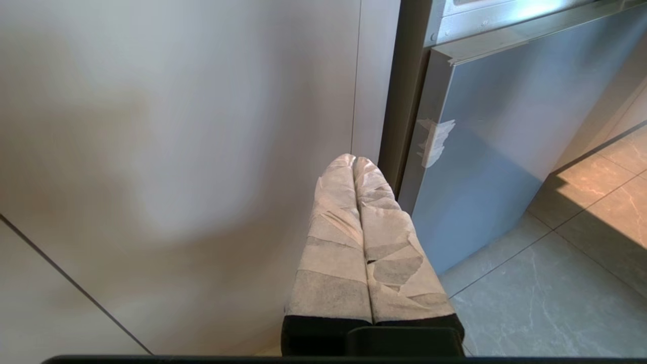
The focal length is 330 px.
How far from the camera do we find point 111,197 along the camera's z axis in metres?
0.401

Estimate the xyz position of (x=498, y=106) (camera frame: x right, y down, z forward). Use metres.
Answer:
(0.310, -0.140, 0.581)

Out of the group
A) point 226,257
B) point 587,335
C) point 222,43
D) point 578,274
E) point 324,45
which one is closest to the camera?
point 222,43

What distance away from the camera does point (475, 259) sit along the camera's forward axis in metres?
1.128

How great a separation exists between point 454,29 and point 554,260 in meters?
1.002

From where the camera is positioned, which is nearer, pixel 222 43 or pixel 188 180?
pixel 222 43

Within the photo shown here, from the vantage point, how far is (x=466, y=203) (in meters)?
0.786

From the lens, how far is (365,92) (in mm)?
514

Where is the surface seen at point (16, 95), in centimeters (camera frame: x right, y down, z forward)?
(-27.4, -8.0, 29.3)

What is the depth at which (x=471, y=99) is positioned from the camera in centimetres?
52.1

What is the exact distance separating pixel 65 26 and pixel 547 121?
2.815 feet

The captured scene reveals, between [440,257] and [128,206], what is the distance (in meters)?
0.798

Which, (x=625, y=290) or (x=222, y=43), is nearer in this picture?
(x=222, y=43)

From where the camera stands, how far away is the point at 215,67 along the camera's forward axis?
367 mm

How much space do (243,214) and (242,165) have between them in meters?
0.101

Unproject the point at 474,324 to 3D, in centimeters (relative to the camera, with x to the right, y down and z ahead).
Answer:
(45.3, 41.8, 97.9)

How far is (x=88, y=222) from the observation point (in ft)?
1.331

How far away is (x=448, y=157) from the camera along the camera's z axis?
60.0cm

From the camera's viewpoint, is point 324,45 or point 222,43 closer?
point 222,43

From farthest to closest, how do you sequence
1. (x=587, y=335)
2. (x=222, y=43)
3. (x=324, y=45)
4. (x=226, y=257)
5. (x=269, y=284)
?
(x=587, y=335) → (x=269, y=284) → (x=226, y=257) → (x=324, y=45) → (x=222, y=43)

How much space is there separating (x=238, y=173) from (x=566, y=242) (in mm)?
1238

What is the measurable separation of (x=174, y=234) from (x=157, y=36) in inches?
11.26

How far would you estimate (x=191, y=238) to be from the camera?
515mm
